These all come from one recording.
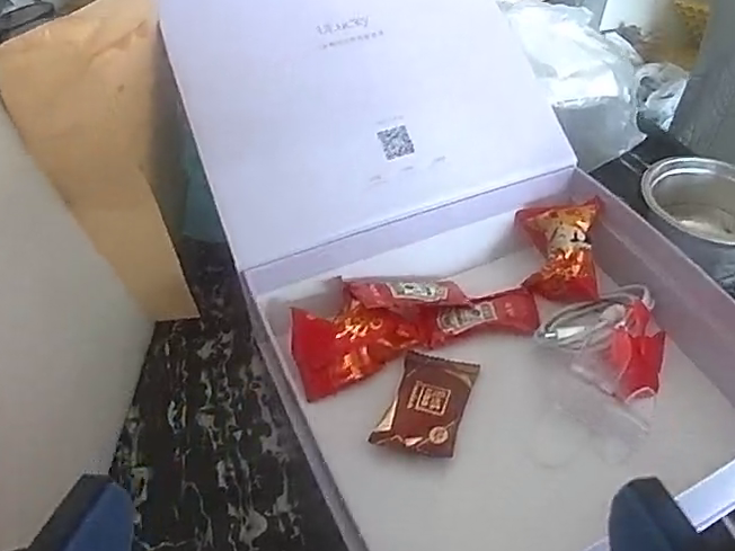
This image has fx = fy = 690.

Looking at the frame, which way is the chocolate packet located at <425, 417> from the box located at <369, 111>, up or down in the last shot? down
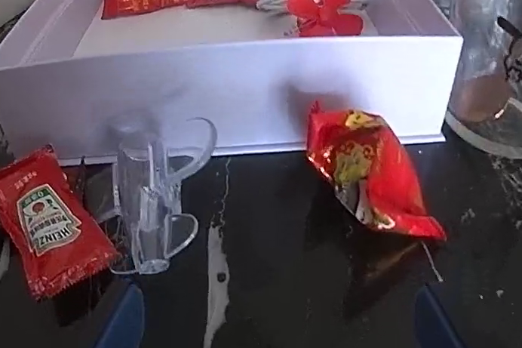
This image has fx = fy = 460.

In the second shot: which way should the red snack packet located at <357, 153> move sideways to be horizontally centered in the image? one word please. left
